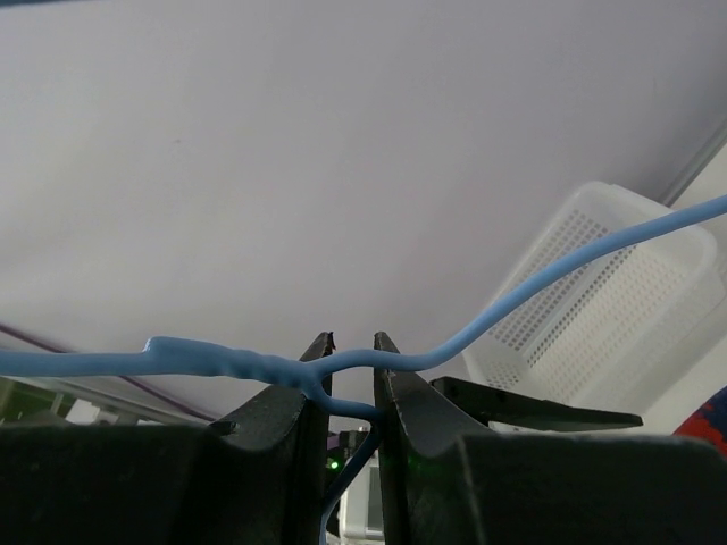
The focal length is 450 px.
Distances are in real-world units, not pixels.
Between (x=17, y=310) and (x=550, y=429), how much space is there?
2.444ft

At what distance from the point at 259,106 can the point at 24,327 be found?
1.642ft

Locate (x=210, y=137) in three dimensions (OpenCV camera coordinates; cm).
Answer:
(-20.1, -18.2, 58.3)

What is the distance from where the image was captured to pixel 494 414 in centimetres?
29.5

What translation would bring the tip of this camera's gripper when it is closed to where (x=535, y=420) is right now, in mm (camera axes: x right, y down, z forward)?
(118, 75, 144)

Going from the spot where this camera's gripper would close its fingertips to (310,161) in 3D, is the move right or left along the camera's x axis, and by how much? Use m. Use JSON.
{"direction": "left", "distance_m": 0.069}

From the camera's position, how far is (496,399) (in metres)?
0.30

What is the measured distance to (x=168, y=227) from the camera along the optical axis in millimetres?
631

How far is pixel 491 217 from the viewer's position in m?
0.69

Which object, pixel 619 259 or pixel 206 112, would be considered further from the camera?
pixel 619 259

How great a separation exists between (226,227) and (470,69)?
398 millimetres

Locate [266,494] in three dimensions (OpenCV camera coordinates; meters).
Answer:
(-0.011, 0.026, 0.052)

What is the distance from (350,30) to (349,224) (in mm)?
255

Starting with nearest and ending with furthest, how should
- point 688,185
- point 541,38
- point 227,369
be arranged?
point 227,369, point 541,38, point 688,185

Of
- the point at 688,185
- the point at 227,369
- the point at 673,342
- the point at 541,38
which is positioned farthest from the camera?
the point at 688,185

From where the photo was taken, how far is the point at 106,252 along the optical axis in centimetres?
63.7

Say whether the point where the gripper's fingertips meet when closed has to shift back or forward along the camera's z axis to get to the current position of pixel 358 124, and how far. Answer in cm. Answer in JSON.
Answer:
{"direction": "forward", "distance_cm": 44.8}

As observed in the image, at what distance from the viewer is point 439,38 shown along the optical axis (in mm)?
560

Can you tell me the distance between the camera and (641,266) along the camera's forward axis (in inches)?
25.06

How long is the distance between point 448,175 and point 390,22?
0.21 m

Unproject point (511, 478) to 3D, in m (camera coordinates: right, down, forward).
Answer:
(0.011, 0.014, 0.032)

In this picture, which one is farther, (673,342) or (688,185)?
(688,185)

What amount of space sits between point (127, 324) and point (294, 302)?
264 millimetres

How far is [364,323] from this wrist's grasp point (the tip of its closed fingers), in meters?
0.60

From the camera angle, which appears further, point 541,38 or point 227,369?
point 541,38

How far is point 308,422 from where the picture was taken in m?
0.08

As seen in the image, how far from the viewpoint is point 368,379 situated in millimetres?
796
